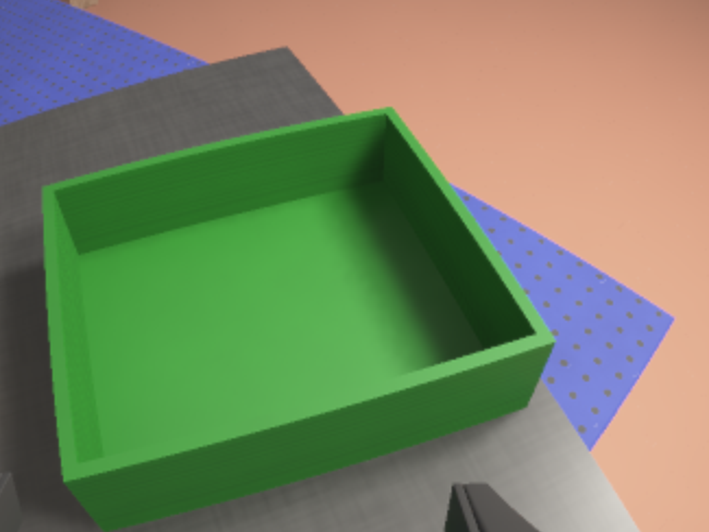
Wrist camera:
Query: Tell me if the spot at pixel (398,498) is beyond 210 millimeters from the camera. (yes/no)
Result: yes
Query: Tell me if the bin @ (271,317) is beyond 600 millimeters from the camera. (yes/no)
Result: no
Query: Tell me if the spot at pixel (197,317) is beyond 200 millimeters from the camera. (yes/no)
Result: yes
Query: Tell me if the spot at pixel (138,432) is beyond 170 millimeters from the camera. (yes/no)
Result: yes
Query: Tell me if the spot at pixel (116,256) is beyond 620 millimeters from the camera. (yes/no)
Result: no
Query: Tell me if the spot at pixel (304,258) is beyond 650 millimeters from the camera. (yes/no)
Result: no
